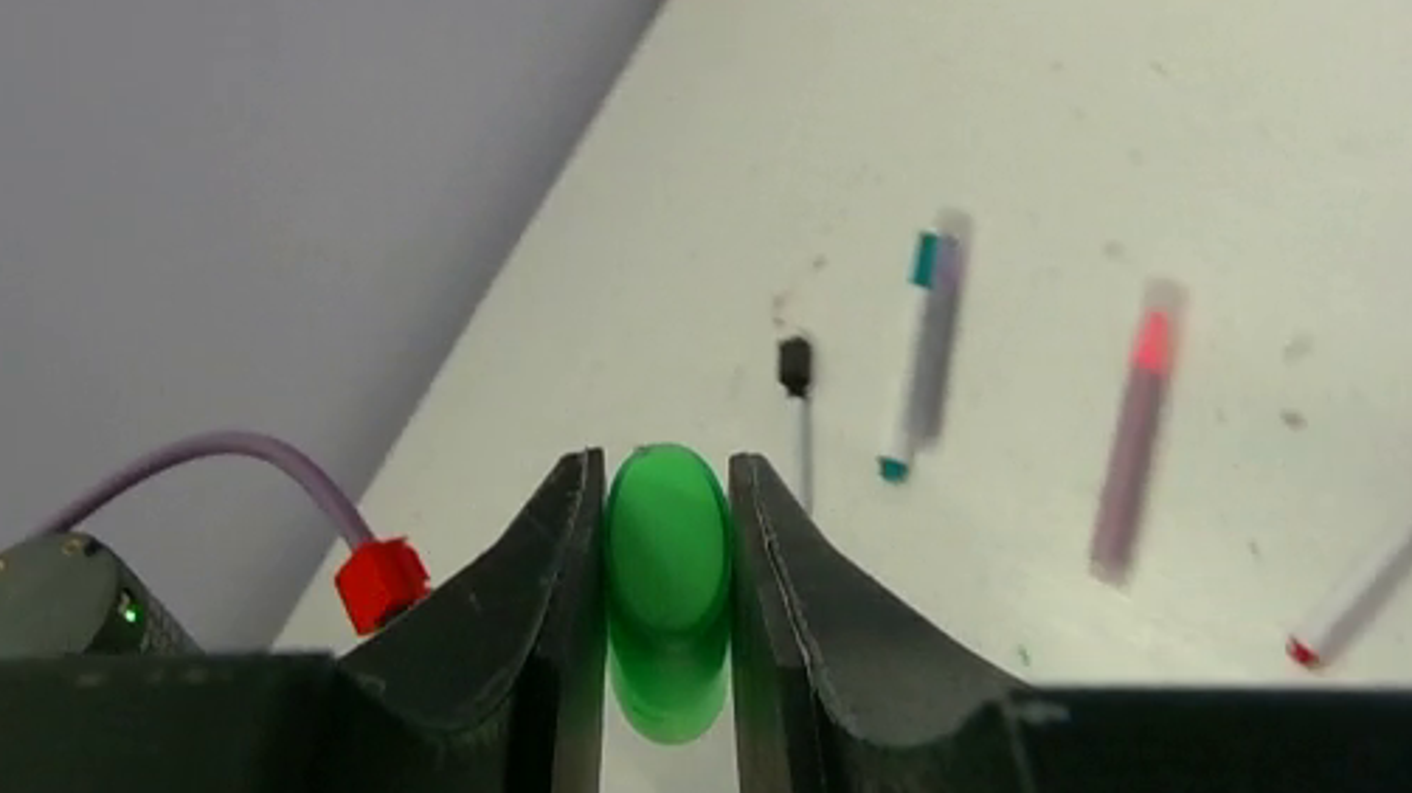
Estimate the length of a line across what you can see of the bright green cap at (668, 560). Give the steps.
Physical size: about 3.4 cm
Opposite edges: (668, 445), (668, 740)
Size in pixels = 740 - 445 = 295 px
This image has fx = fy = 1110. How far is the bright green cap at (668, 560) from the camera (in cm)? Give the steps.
Depth = focal length * physical size / size in pixels = 1110 * 3.4 / 295 = 12.8 cm
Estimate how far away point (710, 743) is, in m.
0.482
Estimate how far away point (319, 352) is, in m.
0.801
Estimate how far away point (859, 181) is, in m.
0.592
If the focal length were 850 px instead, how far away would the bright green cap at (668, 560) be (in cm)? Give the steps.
Depth = focal length * physical size / size in pixels = 850 * 3.4 / 295 = 9.8 cm
